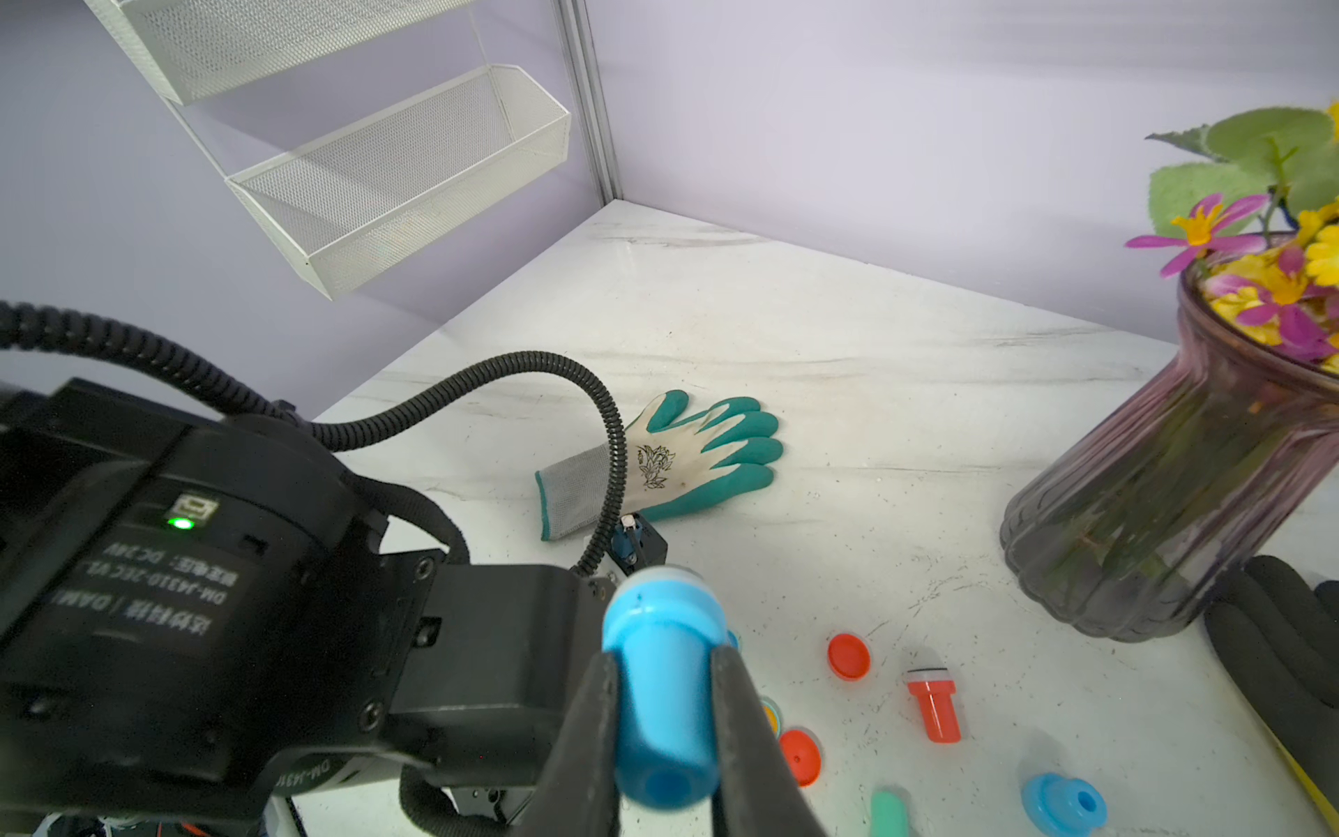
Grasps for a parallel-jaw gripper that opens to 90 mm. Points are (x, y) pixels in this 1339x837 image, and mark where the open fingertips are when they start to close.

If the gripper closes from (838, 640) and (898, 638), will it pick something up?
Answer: No

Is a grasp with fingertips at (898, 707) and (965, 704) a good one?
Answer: Yes

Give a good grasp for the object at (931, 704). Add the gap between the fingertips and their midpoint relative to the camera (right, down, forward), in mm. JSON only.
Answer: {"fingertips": [[898, 714], [969, 702]], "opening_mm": 44, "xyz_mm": [167, 172, 287]}

